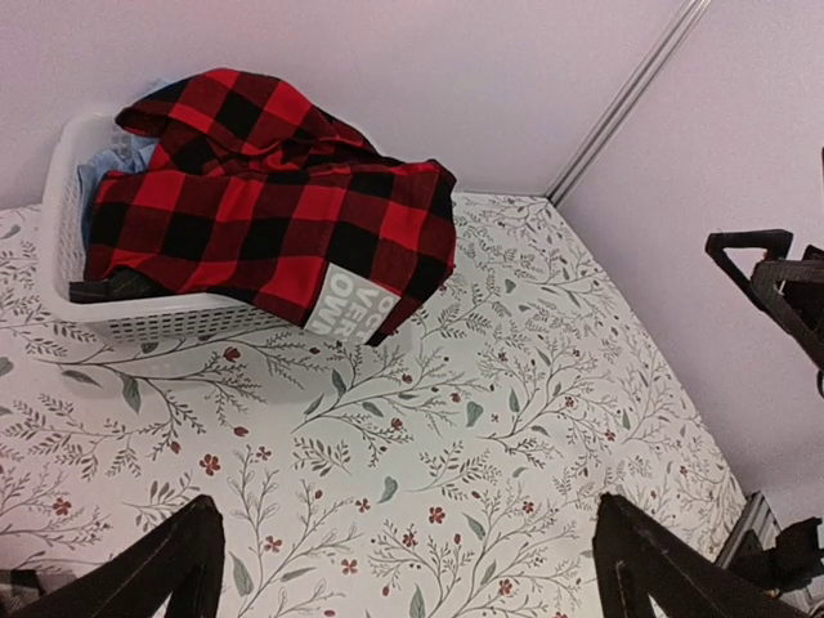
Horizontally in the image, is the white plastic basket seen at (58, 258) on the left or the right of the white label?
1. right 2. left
2
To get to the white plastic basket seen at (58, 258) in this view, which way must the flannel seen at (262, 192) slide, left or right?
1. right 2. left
2
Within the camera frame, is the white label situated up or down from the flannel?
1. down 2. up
1
